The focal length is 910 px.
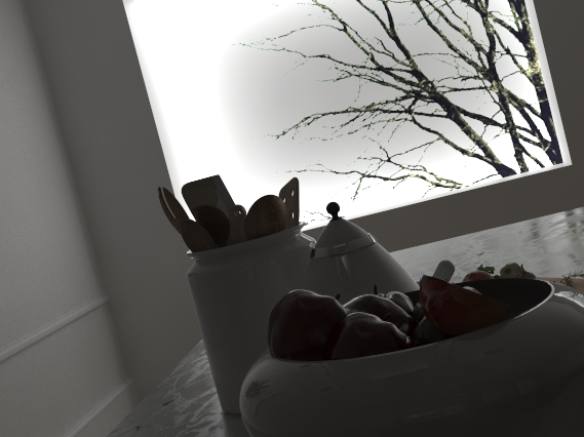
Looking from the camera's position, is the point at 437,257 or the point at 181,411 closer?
the point at 181,411

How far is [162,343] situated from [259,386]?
3.76m

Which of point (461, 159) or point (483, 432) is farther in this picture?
point (461, 159)

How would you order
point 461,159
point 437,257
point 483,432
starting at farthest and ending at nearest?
point 461,159, point 437,257, point 483,432

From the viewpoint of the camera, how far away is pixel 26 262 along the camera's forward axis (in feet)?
11.6

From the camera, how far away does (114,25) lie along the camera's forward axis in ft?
13.7

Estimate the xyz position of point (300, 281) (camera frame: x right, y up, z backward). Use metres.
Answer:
(0.01, -0.08, -1.11)

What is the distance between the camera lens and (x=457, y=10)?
4.40 metres

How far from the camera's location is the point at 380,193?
14.8 ft

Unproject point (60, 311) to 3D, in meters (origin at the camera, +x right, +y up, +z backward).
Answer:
(-0.97, -0.39, -3.74)

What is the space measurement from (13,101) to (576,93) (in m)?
2.39

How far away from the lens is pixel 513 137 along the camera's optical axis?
442 centimetres

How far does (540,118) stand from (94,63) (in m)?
2.11

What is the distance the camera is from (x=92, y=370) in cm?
393

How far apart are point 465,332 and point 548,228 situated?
1.53 meters

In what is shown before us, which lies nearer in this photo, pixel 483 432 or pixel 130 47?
pixel 483 432

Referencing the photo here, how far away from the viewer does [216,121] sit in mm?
4591

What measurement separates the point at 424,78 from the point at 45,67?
5.93 ft

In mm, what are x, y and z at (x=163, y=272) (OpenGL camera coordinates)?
(-608, -255, -4273)

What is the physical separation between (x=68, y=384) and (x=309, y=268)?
9.56ft

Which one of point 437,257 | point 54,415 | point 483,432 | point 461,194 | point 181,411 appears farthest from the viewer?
point 461,194

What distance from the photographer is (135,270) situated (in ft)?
14.1

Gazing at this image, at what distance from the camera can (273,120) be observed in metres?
4.55
